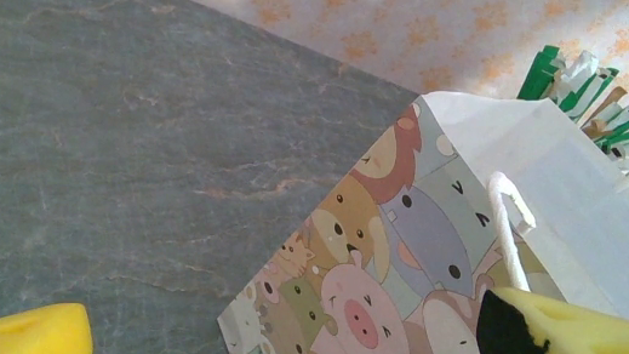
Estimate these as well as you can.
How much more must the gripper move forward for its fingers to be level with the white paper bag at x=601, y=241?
I'd say 14.0 cm.
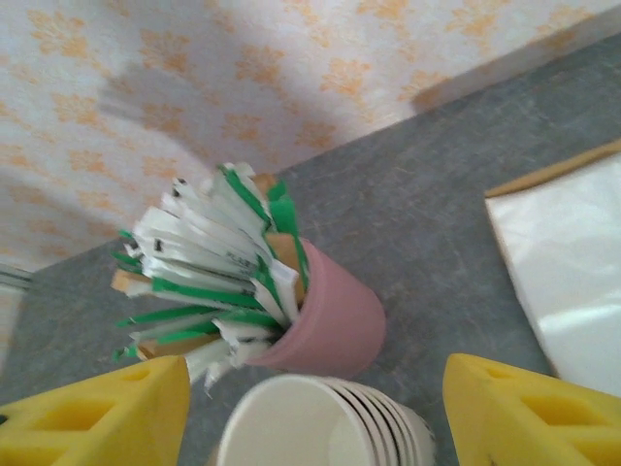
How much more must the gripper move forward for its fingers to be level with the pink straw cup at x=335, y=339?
I'd say 16.4 cm.
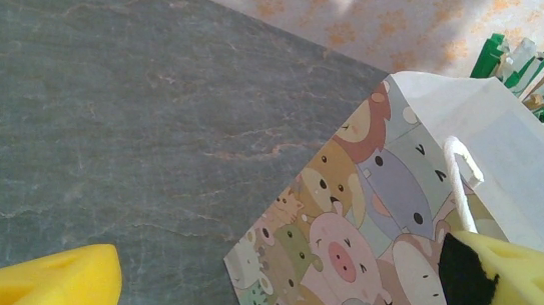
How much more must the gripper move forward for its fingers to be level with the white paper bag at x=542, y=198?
I'd say 13.9 cm.
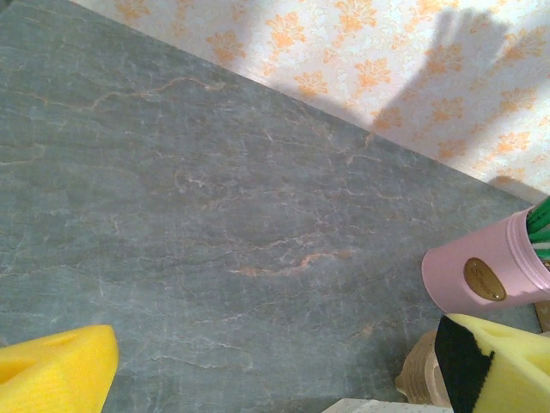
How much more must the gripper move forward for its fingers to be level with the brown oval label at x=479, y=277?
I'd say 26.8 cm.
